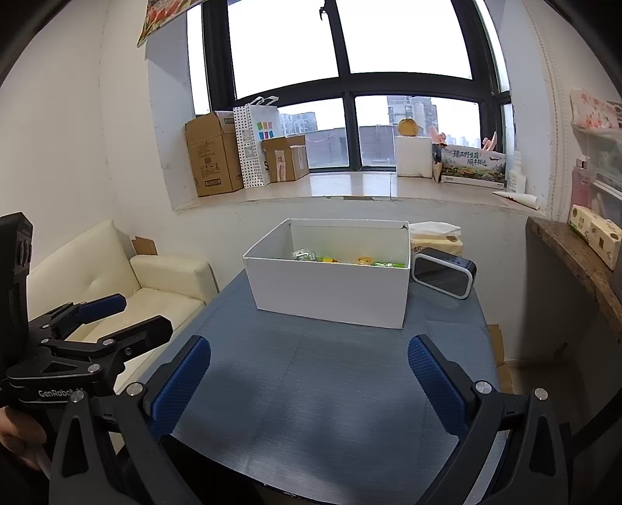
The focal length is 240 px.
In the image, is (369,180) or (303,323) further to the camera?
(369,180)

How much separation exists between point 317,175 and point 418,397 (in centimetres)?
105.4

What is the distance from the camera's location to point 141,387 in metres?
0.064

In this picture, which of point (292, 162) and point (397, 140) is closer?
point (397, 140)

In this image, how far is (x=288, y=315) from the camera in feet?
1.472

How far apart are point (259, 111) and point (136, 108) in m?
0.607

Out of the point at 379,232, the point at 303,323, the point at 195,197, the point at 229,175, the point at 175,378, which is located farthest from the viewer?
the point at 195,197

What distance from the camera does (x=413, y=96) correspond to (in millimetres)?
856

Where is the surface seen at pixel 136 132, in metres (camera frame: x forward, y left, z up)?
(0.772, 0.801, 0.638)

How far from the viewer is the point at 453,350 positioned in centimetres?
31.2

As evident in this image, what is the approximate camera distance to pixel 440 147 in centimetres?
73.7

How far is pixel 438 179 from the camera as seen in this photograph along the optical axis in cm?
78.3

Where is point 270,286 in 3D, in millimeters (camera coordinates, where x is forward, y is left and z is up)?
(427, 65, -33)

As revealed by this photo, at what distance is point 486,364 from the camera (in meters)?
0.271

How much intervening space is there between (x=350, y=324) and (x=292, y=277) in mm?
130

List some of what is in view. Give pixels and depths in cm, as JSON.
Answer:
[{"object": "tissue pack", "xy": [437, 241], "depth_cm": 47.4}, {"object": "black speaker", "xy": [443, 272], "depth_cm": 42.0}]

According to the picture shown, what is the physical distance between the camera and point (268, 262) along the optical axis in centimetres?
39.9

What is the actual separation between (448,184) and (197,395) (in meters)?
0.989
